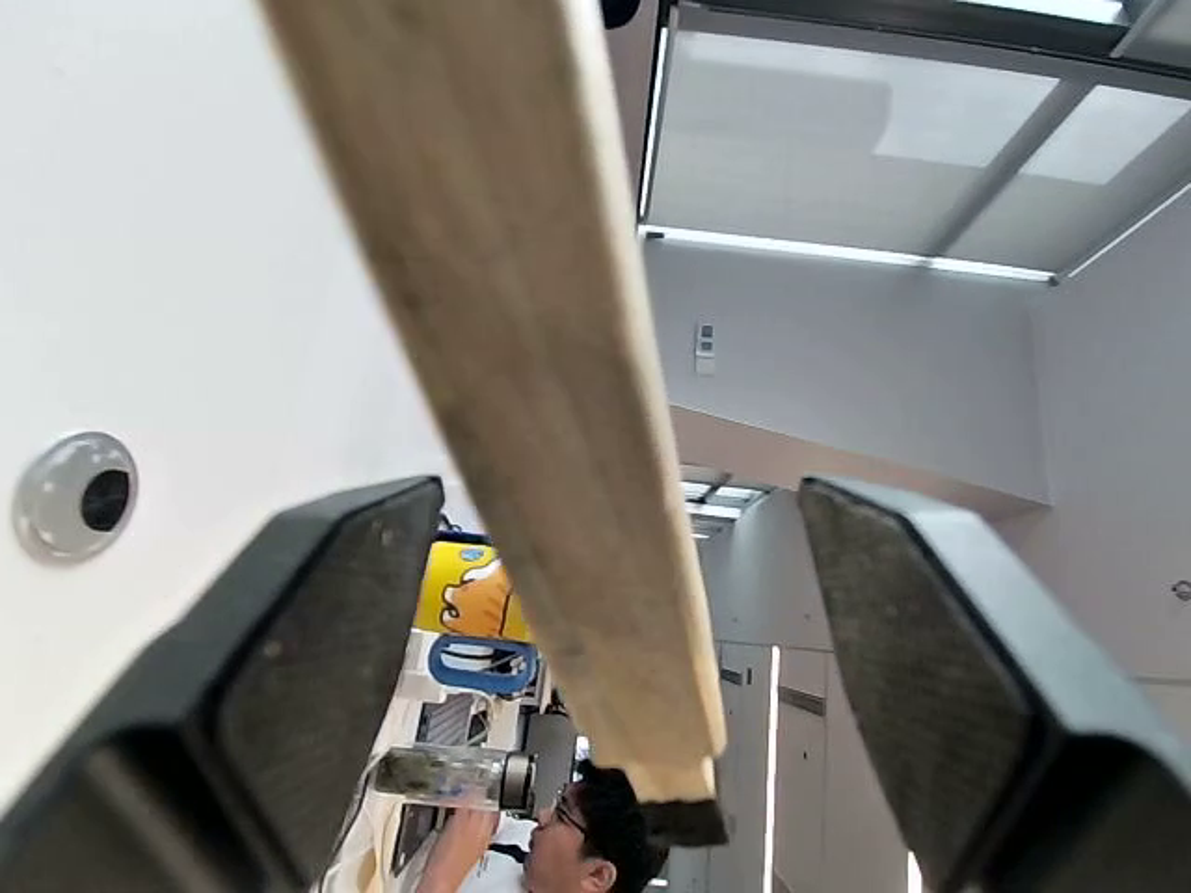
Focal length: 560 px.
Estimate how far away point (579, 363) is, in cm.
7.2
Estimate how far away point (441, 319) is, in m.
0.070
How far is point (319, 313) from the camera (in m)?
0.429
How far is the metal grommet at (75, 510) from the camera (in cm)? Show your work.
True size ≈ 5.3 cm
Opposite edges: (75, 436), (75, 560)
Size in the image = 560 − 436 = 124 px
Depth = focal length × true size / size in the image = 560 × 5.3 / 124 = 23.9 cm
